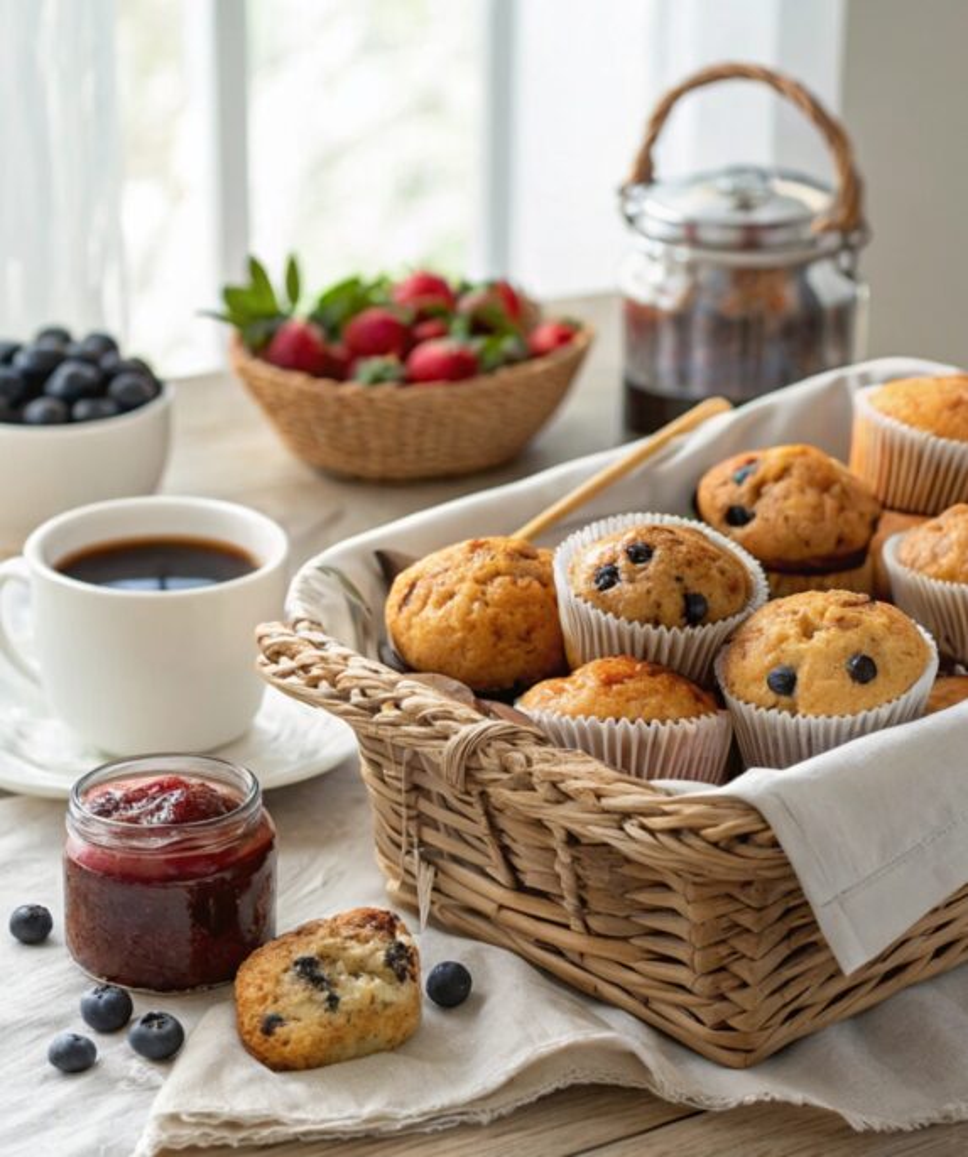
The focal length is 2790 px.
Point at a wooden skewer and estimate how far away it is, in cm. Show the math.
Location: (624, 465)
Endpoints: (516, 537), (723, 397)
Apparent span = sqrt((723 - 516)^2 + (537 - 397)^2) = 250 px
Real span: about 10.3 cm
Depth = focal length * real span / apparent span = 2790 * 10.3 / 250 = 114.9 cm
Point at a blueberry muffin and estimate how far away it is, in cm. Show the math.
Location: (634, 718)
Endpoints: (529, 691), (728, 745)
Apparent span = sqrt((728 - 529)^2 + (745 - 691)^2) = 206 px
Real span: about 7.2 cm
Depth = focal length * real span / apparent span = 2790 * 7.2 / 206 = 97.5 cm
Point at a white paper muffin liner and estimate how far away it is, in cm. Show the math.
Location: (818, 728)
Endpoints: (737, 740), (929, 693)
Apparent span = sqrt((929 - 737)^2 + (740 - 693)^2) = 198 px
Real span: about 6.9 cm
Depth = focal length * real span / apparent span = 2790 * 6.9 / 198 = 97.2 cm
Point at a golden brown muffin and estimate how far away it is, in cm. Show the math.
Location: (825, 654)
Endpoints: (723, 661), (928, 647)
Apparent span = sqrt((928 - 723)^2 + (661 - 647)^2) = 205 px
Real span: about 7.2 cm
Depth = focal length * real span / apparent span = 2790 * 7.2 / 205 = 98.0 cm
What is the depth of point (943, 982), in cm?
98.8
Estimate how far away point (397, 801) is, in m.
0.99
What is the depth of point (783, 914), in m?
0.92
